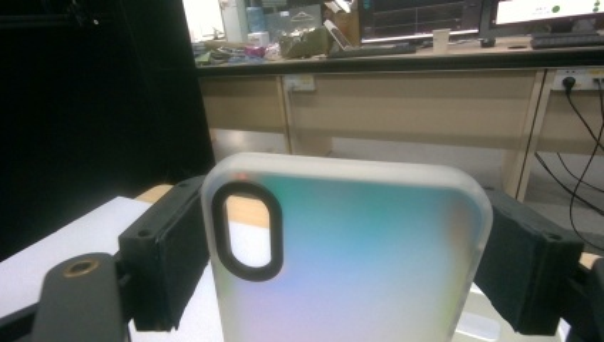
| camera-to-point <180, 262> distance | 0.08 m |
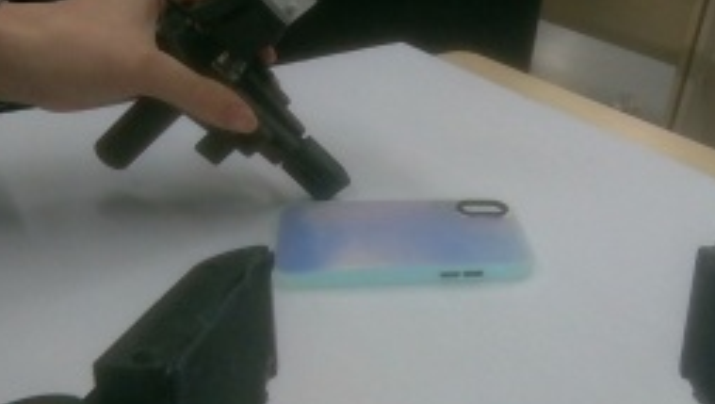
| camera-to-point <38, 346> distance | 0.30 m |
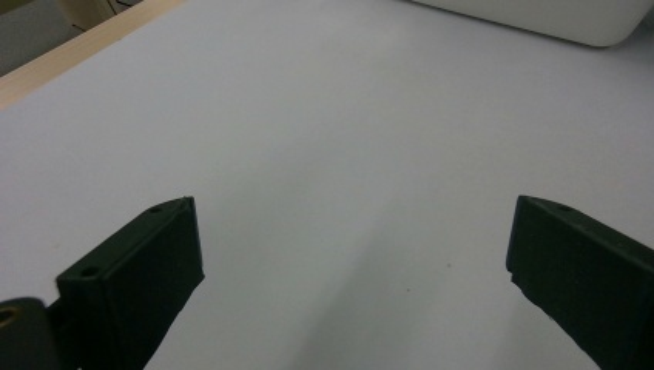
| camera-to-point <201, 171> distance | 0.22 m |
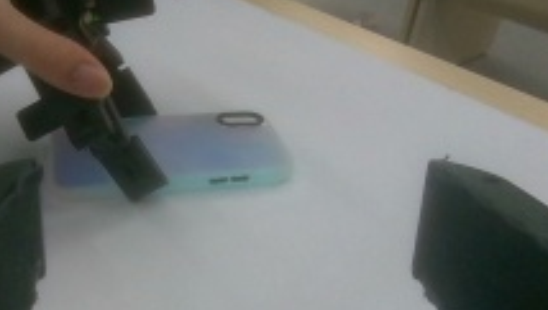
| camera-to-point <546, 29> distance | 1.63 m |
